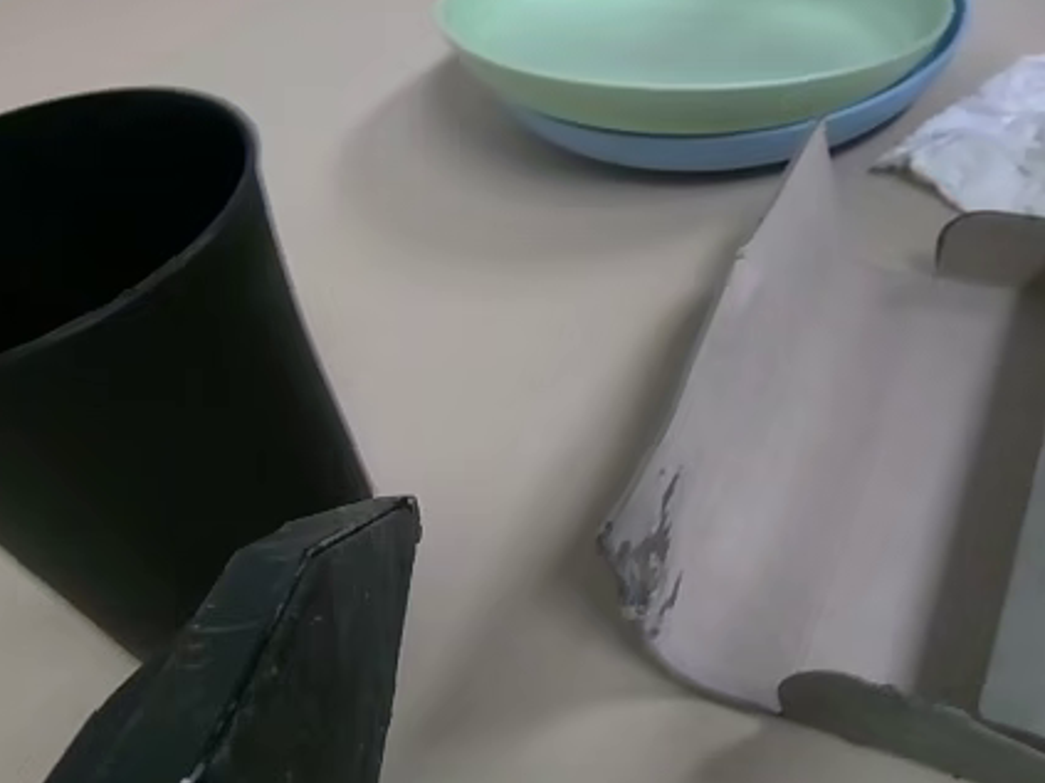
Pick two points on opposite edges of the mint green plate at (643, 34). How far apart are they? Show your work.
True span ≈ 18.1 cm
Edges: (455, 49), (953, 10)
Span in pixels = √((953 − 455)² + (49 − 10)²) = 500 px
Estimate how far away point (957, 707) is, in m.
0.173
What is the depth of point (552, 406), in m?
0.261
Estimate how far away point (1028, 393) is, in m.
0.246
